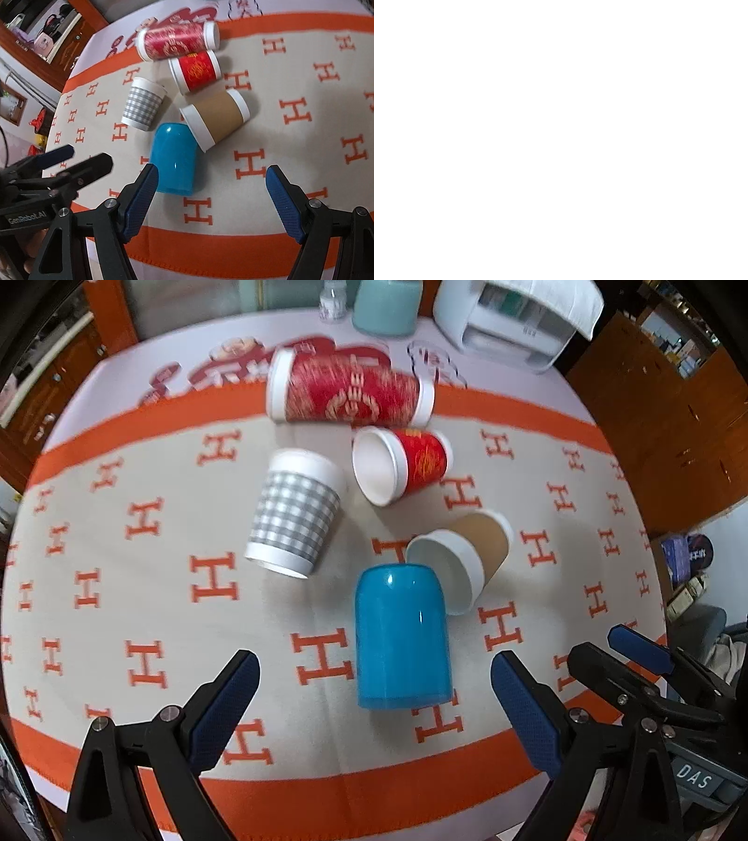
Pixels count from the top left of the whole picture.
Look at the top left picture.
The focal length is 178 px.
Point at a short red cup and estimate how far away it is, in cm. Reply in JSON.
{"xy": [196, 71], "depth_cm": 28.2}
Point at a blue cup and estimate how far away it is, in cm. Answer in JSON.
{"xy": [173, 159], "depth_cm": 23.2}
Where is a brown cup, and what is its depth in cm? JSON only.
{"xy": [215, 116], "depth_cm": 23.2}
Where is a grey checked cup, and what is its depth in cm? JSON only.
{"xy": [143, 104], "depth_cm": 28.8}
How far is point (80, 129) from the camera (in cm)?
40.5
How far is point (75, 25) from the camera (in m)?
1.142
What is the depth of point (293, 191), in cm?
8.9
